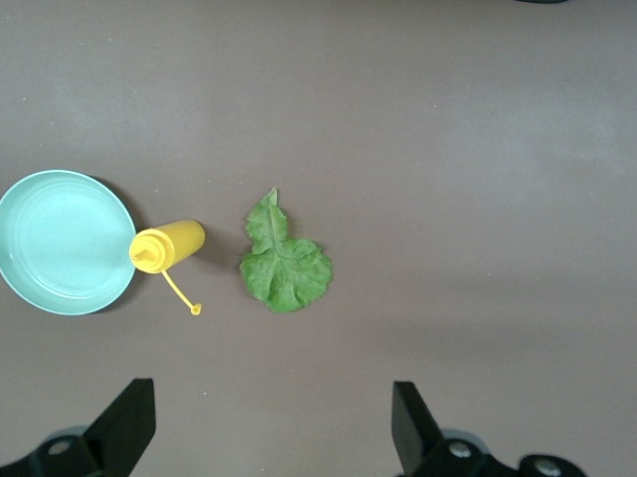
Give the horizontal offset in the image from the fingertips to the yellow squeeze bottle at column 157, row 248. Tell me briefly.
Maybe 13.5 cm left.

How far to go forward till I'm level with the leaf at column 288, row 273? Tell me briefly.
Roughly 39.7 cm.

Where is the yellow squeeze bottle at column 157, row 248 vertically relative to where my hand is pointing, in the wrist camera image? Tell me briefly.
Looks like 2.4 cm up.

